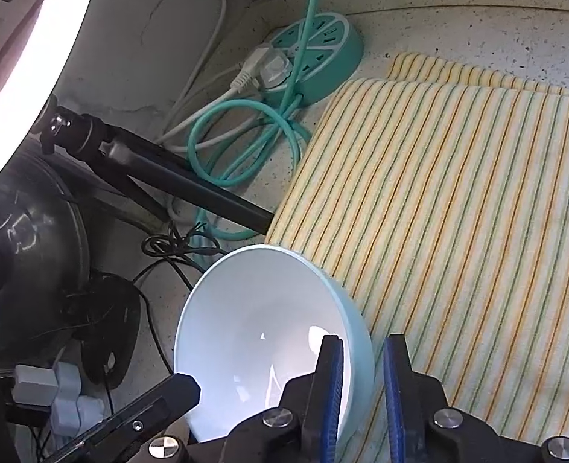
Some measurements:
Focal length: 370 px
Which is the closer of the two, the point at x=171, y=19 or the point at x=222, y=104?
The point at x=222, y=104.
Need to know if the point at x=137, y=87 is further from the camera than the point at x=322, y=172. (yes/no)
Yes.
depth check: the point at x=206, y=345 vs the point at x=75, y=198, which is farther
The point at x=75, y=198.
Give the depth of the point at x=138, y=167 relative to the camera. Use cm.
24.5 cm.
